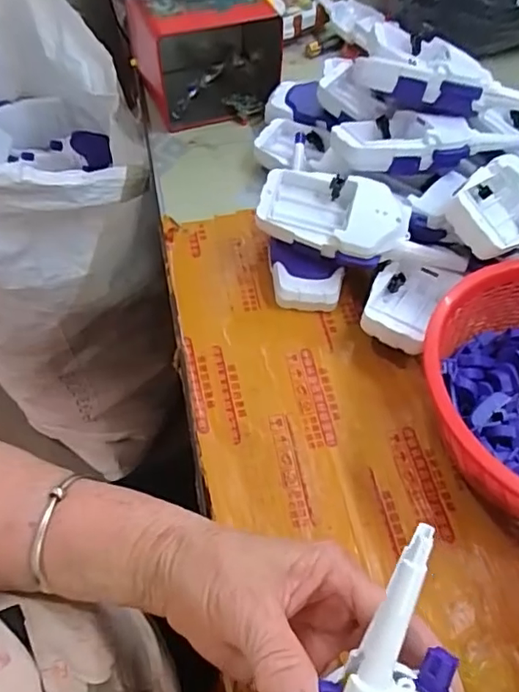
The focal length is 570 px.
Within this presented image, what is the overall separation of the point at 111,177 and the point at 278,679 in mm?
486

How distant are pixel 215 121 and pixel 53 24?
25.6 cm

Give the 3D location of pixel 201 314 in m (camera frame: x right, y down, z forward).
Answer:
(-0.044, -0.022, 0.441)

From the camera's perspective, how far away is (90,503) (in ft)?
0.95

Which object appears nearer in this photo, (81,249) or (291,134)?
(291,134)

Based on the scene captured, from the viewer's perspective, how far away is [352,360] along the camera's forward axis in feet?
1.38

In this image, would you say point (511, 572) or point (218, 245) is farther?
point (218, 245)

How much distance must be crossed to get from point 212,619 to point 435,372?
0.17m

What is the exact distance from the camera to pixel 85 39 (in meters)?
0.67

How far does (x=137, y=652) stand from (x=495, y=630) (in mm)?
210

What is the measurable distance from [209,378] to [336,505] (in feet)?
0.41

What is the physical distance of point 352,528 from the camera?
0.34m

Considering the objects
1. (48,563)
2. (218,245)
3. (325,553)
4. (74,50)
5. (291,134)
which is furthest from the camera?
(74,50)

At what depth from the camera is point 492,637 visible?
305 millimetres

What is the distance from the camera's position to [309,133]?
539 millimetres

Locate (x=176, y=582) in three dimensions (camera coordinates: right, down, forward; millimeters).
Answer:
(-39, 112, 260)

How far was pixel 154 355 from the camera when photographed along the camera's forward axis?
0.86 meters

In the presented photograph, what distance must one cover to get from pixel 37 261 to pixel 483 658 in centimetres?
53.2

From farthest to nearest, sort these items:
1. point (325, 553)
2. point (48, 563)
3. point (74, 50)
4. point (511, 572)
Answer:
1. point (74, 50)
2. point (511, 572)
3. point (48, 563)
4. point (325, 553)

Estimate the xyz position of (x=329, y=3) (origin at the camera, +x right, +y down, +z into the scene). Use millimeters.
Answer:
(81, -389, 672)

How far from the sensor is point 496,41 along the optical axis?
0.63 meters

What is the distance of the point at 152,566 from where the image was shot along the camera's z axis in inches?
10.58

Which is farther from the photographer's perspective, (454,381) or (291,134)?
(291,134)
